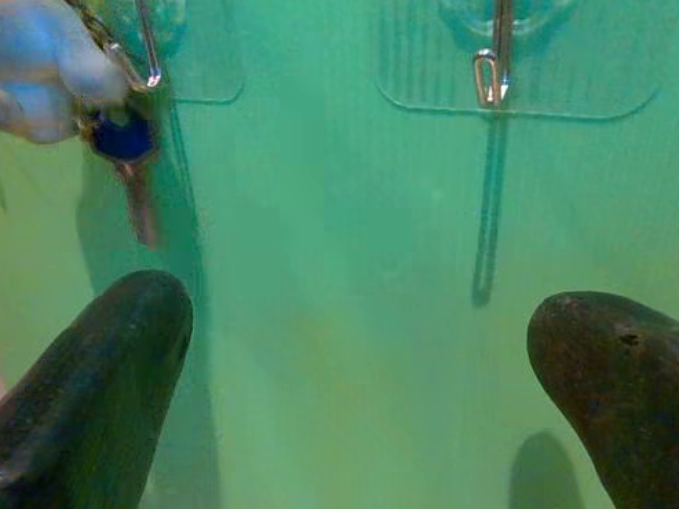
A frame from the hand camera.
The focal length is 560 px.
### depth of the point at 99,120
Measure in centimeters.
15.6 cm

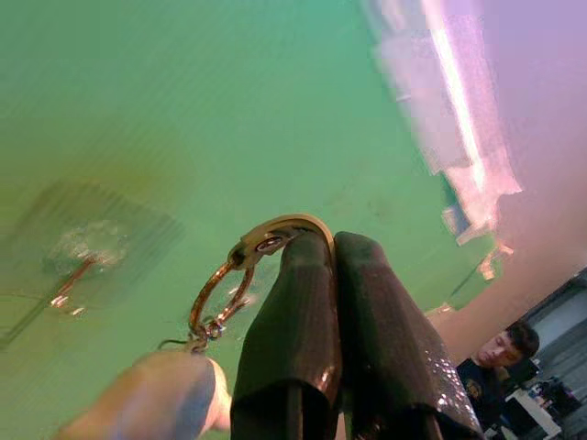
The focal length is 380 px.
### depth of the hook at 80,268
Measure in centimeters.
13.1 cm

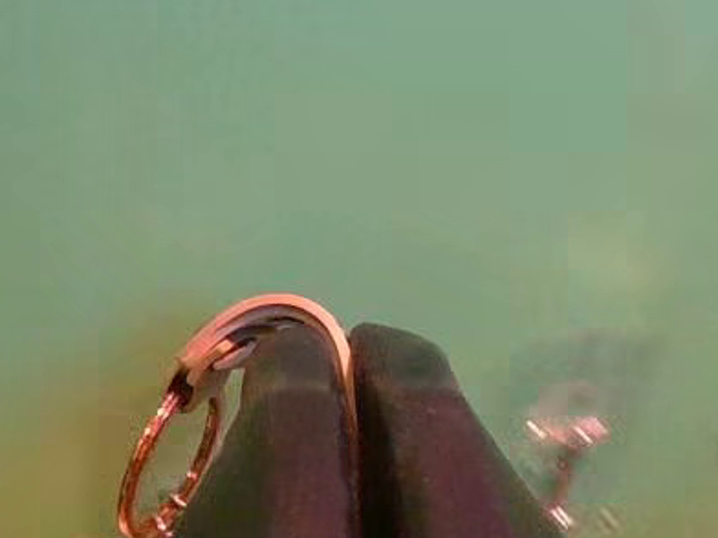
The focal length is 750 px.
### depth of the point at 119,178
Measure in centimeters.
11.8 cm

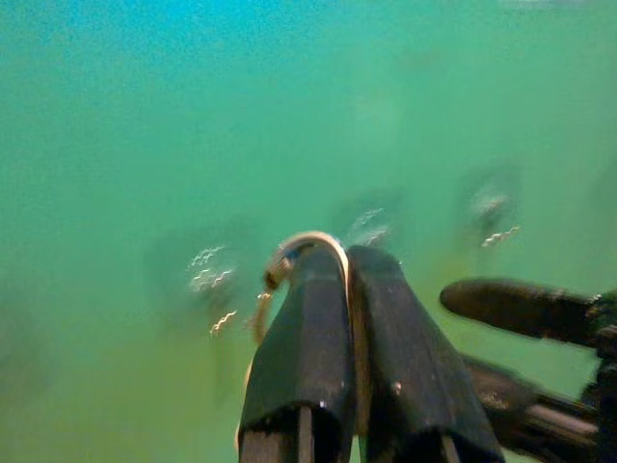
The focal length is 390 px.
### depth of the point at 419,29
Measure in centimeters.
18.7 cm

